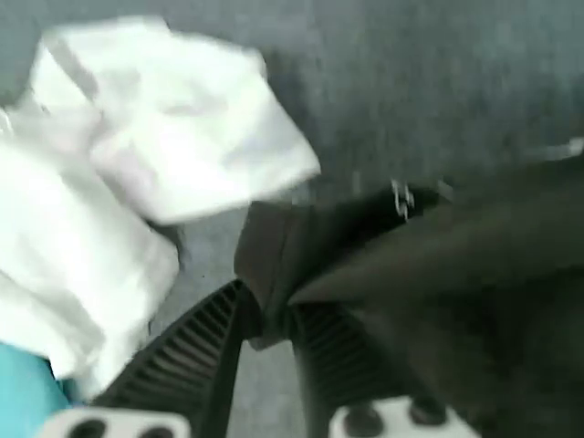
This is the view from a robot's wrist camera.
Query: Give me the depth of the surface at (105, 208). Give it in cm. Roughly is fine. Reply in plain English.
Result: The surface at (105, 208) has a depth from the camera of 20 centimetres.
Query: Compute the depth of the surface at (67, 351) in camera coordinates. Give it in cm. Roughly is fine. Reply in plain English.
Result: The camera sees the surface at (67, 351) at a depth of 20 centimetres.
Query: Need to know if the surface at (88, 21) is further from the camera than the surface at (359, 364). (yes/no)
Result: Yes.
